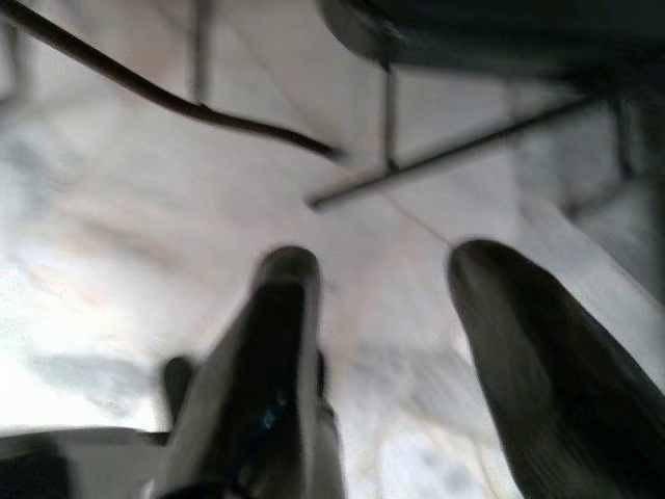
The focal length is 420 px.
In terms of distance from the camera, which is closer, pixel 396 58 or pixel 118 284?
pixel 396 58

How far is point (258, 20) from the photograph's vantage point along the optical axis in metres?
0.78

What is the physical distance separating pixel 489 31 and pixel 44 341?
2.382 feet

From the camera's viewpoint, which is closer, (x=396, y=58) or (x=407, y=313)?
(x=396, y=58)

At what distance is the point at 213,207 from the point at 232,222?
0.132ft

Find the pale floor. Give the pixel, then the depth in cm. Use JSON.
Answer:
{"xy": [104, 239], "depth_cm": 67.2}

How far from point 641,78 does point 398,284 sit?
423 mm

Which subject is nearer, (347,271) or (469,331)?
(469,331)

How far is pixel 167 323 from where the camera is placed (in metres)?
0.65

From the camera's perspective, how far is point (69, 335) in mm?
652

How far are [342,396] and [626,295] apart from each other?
49.2 centimetres

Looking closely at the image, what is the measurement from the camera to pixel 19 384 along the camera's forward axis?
2.110 ft

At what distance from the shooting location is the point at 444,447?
0.64 m

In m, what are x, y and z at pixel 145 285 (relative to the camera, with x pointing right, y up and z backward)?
(-0.294, -0.061, -0.661)

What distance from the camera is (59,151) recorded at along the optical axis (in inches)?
27.51

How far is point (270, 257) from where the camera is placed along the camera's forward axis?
0.317ft

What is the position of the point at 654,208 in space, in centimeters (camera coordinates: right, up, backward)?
(55.4, 6.6, -72.2)

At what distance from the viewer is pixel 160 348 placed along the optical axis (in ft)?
2.13
